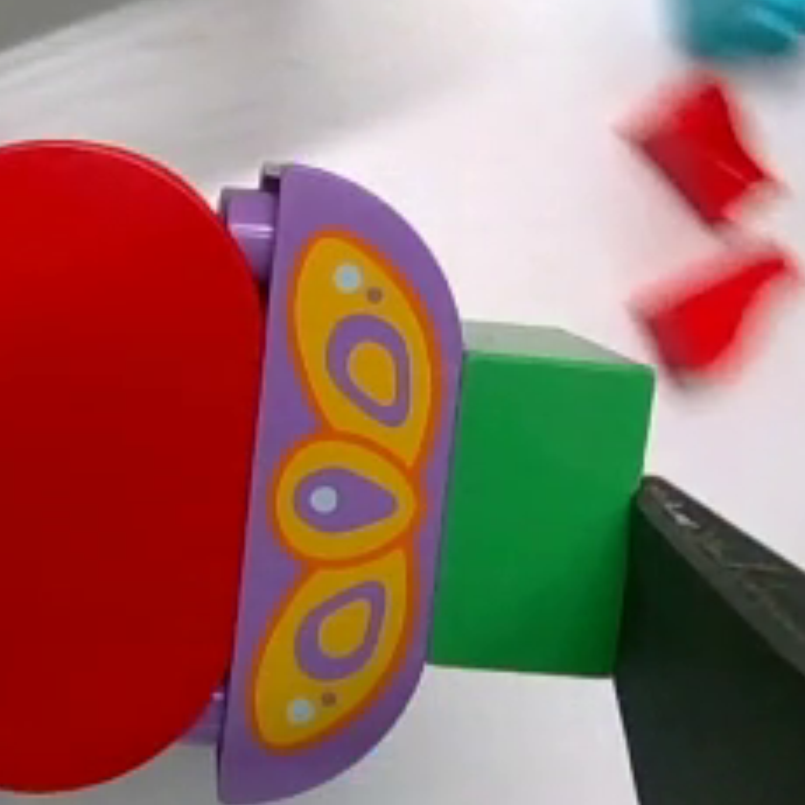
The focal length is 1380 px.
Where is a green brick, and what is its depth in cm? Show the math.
Pixel: (554, 414)
Endpoints: (450, 491), (628, 512)
Span in the image = √((628 - 450)² + (512 - 491)²) = 179 px
Physical span ≈ 1.8 cm
Distance = focal length · physical span / span in the image = 1380 · 1.8 / 179 = 13.9 cm
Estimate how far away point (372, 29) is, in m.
0.296
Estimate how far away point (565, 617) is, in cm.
13.6
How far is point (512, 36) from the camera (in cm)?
30.4
